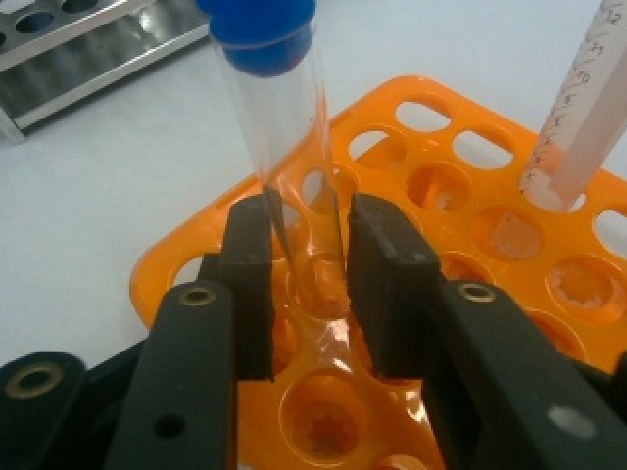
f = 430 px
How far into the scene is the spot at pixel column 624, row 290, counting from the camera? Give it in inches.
4.3

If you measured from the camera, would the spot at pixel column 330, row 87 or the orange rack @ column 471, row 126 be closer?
orange rack @ column 471, row 126

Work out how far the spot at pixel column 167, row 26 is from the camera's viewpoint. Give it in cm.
22.7

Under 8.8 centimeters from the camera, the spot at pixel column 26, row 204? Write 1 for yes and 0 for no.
0

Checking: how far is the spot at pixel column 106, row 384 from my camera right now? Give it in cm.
6.1

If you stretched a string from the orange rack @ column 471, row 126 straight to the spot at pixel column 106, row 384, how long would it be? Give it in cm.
12.6

